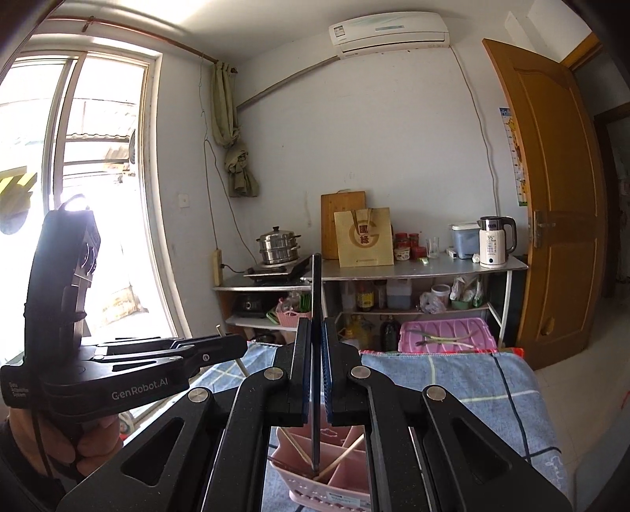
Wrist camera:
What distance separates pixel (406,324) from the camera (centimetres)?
139 centimetres

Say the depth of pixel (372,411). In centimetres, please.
6 centimetres

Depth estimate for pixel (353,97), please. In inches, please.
54 inches

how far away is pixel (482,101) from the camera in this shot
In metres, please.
1.03 metres

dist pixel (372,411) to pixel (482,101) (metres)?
1.85 metres

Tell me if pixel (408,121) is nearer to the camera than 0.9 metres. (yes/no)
No

